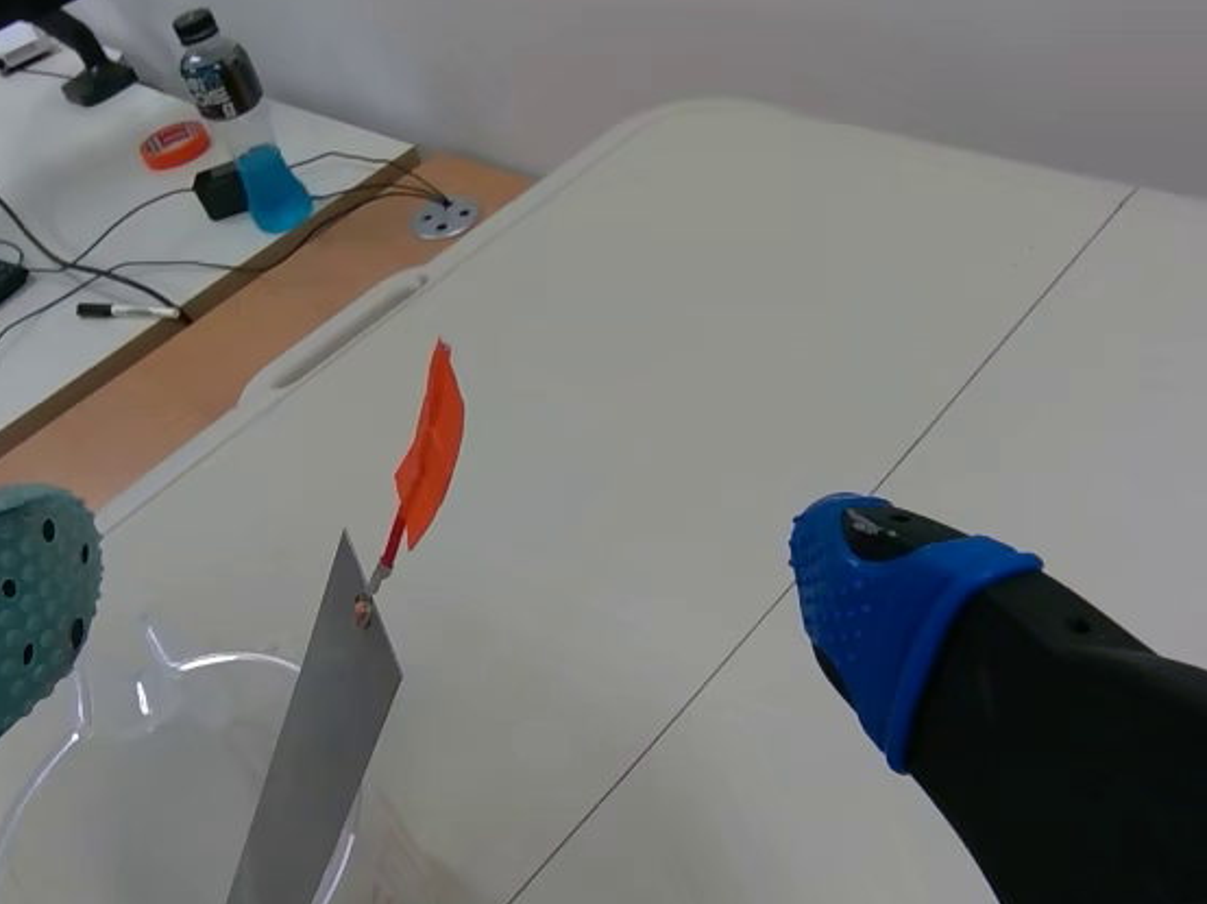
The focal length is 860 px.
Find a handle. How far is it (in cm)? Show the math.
Pixel: (393, 290)
Edge pixels: (241, 404), (421, 270)
Size in the image = sqrt((421 - 241)^2 + (404 - 270)^2) = 224 px
Real size: about 12.2 cm
Distance from the camera = focal length * real size / size in the image = 860 * 12.2 / 224 = 46.8 cm
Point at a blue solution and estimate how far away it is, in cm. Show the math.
Pixel: (277, 201)
Edge pixels: (248, 205), (293, 173)
Size in the image = sqrt((293 - 248)^2 + (205 - 173)^2) = 55 px
Real size: about 6.0 cm
Distance from the camera = focal length * real size / size in the image = 860 * 6.0 / 55 = 93.8 cm
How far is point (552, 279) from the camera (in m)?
0.437
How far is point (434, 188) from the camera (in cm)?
94.0
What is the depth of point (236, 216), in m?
0.973
